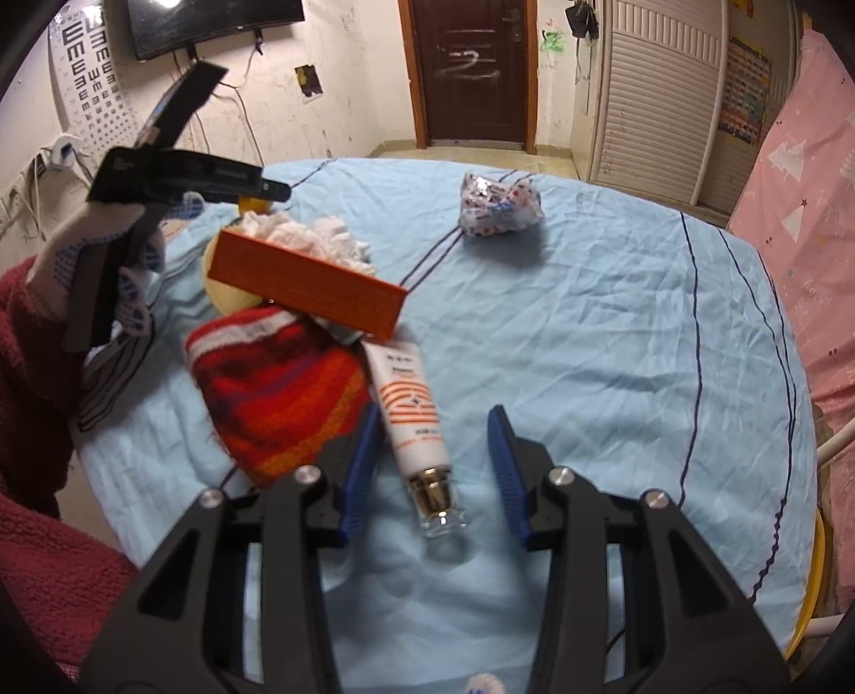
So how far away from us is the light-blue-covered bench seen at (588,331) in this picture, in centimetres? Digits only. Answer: 15.4
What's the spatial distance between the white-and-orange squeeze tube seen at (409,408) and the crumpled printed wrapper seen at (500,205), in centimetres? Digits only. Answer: 13.5
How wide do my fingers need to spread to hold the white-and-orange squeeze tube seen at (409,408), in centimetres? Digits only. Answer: 1.8
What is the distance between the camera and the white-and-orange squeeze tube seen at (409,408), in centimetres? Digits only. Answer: 11.6
